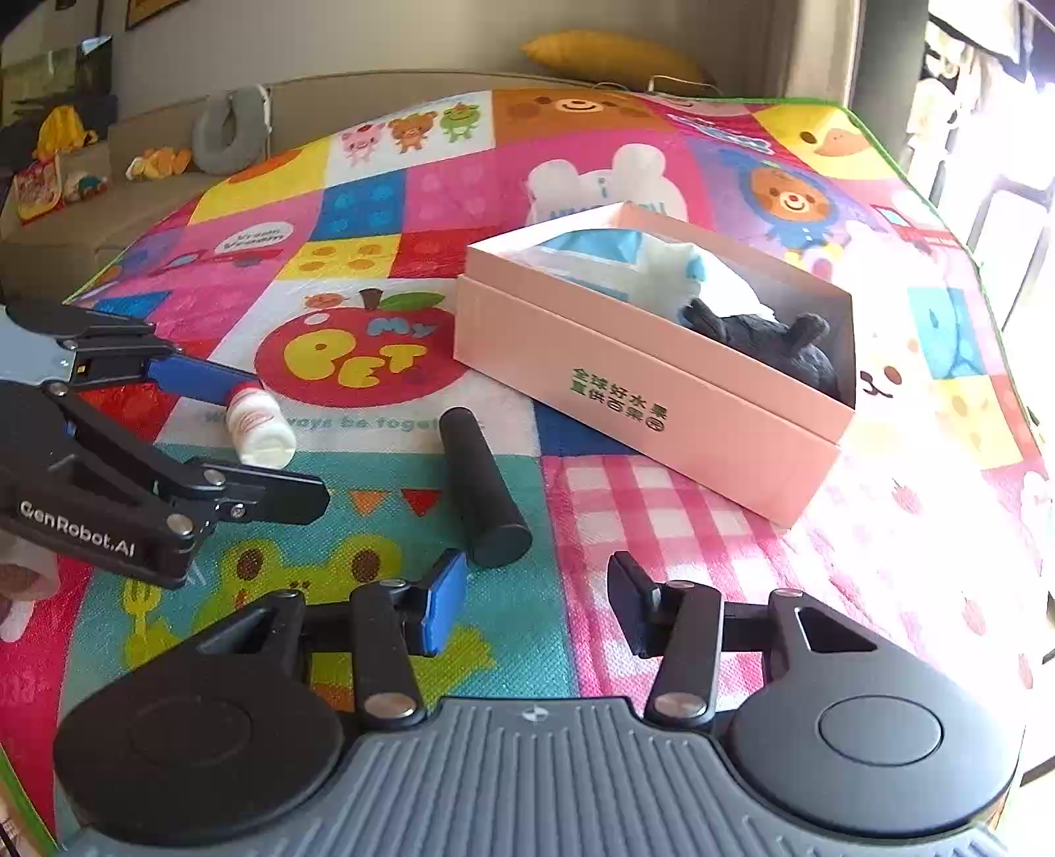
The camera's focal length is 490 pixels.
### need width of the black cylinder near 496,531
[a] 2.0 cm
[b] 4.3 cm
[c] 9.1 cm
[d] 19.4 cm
a

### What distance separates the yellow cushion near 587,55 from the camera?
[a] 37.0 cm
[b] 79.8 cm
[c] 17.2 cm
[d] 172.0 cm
b

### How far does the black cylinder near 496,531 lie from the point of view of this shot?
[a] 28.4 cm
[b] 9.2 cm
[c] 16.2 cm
c

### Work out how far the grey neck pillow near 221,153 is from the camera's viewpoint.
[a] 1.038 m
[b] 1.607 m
a

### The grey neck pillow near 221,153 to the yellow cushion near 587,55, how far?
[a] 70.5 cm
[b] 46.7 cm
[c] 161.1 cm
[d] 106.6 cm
d

